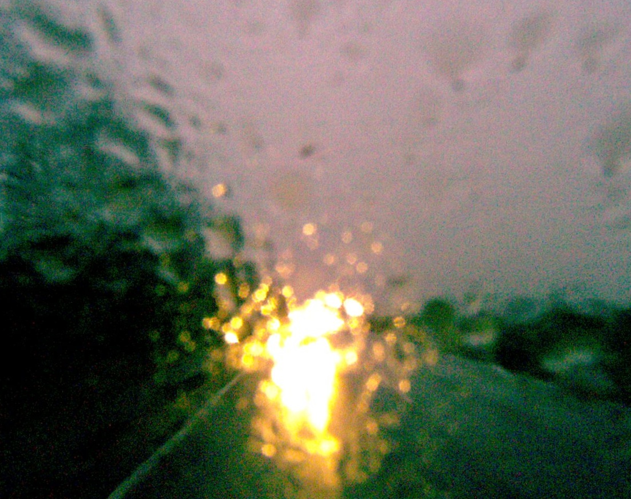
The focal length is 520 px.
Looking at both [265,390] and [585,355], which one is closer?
[265,390]

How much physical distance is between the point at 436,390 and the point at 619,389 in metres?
4.14

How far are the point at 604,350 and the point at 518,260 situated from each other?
3410 centimetres

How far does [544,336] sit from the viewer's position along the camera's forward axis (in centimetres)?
4595

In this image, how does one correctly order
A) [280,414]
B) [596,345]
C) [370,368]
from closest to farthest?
[280,414] < [370,368] < [596,345]

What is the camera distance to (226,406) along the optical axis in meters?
9.16

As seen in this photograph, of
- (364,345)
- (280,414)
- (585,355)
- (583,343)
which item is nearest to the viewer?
(280,414)

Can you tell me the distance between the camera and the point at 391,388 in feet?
35.4

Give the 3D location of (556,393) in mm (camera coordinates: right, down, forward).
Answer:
(4910, 2957, 10469)

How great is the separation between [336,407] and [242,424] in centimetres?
202

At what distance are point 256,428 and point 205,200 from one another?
114 feet

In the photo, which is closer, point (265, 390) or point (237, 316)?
point (265, 390)

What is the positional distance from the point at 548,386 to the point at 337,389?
16.5 feet

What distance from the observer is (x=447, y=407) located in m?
8.80

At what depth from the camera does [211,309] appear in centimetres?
4870

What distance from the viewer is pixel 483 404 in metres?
8.99

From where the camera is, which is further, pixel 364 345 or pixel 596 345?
pixel 596 345

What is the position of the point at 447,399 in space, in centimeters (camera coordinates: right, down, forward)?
(243, 279, 946)

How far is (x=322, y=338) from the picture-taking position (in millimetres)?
29515

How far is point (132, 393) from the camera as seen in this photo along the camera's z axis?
12514mm

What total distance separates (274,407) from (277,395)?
45.3 inches

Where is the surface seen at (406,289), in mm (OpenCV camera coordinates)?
(426, 193, 2468)

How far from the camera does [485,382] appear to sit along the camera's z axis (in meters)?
12.1
